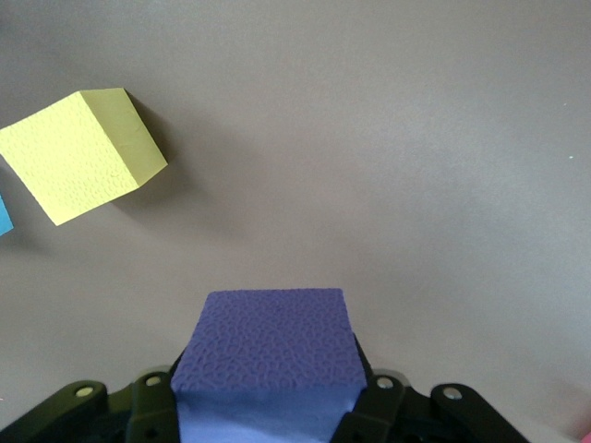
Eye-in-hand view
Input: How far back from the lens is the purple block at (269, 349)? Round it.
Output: 5 inches
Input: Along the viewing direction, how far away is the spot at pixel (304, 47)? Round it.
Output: 10 inches
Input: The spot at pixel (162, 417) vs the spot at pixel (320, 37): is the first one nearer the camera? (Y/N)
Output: Y
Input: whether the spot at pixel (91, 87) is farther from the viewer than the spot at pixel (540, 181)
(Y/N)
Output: N
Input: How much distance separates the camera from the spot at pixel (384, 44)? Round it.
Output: 10 inches
